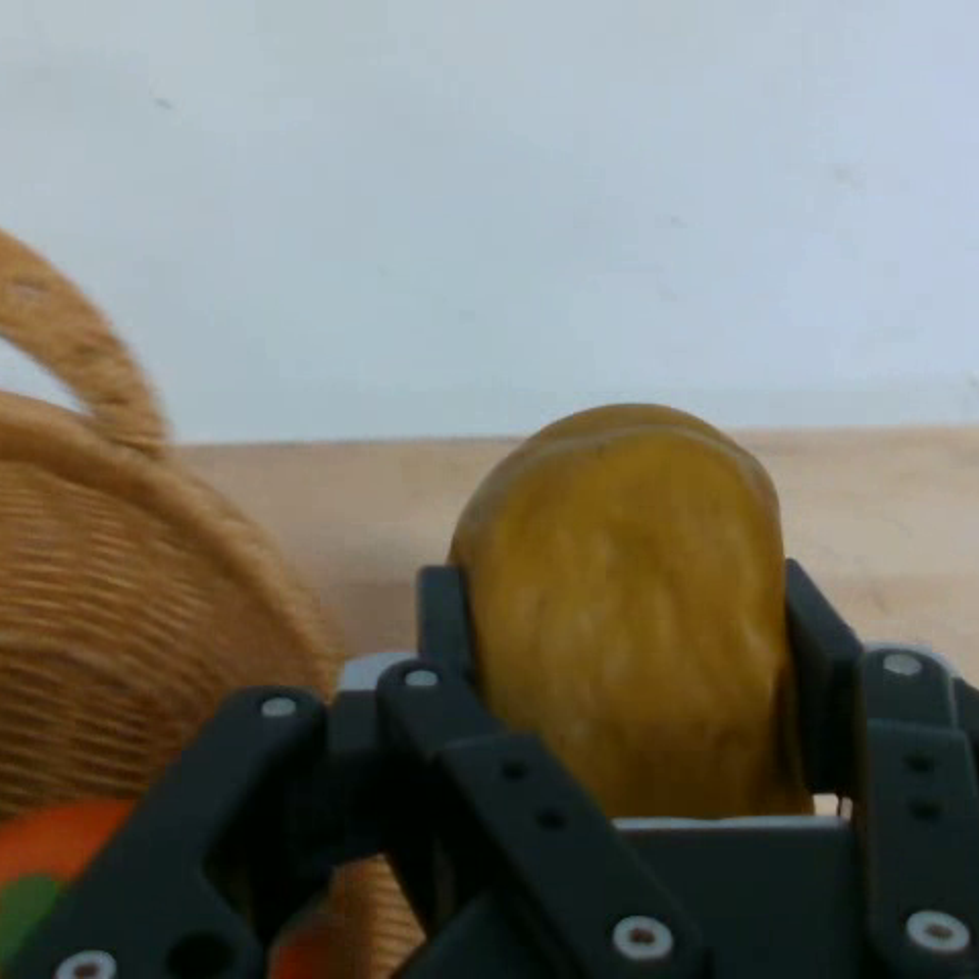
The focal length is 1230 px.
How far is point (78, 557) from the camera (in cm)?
31.4
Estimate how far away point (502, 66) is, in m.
0.451
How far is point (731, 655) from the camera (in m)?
0.163
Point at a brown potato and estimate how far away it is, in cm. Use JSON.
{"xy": [631, 590], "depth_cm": 16.6}
